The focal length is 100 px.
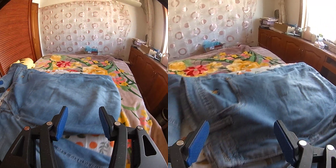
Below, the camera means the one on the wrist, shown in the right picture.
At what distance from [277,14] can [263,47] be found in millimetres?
834

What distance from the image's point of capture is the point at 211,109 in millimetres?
171

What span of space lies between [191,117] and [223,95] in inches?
3.12

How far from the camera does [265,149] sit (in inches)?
5.48

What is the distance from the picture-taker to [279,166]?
11.7 centimetres

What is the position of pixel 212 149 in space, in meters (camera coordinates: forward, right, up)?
(0.136, -0.062, -0.104)

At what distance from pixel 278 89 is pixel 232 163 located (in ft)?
0.611

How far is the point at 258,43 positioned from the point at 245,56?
1.198 meters

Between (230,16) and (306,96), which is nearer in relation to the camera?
(306,96)

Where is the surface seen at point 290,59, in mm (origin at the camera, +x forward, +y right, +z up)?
(1599, 632, 401)

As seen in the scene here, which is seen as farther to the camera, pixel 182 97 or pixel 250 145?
pixel 182 97

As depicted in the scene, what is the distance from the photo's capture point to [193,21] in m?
1.322

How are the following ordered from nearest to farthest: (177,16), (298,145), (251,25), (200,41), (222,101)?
1. (298,145)
2. (222,101)
3. (177,16)
4. (200,41)
5. (251,25)

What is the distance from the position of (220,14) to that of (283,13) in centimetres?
115.6

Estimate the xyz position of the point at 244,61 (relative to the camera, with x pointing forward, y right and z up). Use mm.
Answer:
(1050, -69, 233)

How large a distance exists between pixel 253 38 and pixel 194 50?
117.5 cm

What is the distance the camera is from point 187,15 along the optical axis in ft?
3.928

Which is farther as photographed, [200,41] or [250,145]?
[200,41]

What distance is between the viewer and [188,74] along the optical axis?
0.778 m

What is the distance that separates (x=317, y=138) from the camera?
5.73 inches

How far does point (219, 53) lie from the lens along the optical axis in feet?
3.743

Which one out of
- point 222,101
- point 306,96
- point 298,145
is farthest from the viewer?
point 306,96

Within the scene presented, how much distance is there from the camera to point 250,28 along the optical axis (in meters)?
1.902
